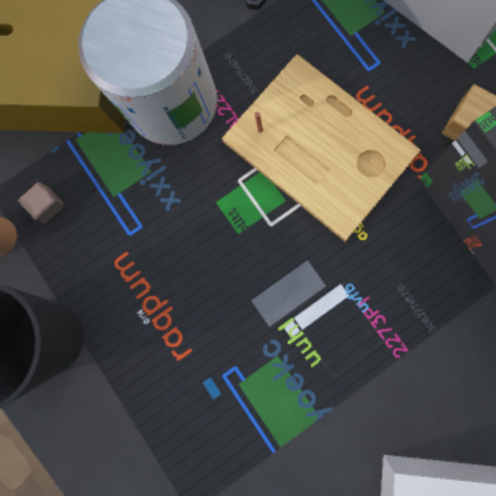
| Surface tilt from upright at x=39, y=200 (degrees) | 89 deg |
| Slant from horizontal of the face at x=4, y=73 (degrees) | 0 deg |
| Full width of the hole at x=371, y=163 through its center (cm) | 2.2 centimetres |
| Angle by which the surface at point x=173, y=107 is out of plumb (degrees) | 0 deg |
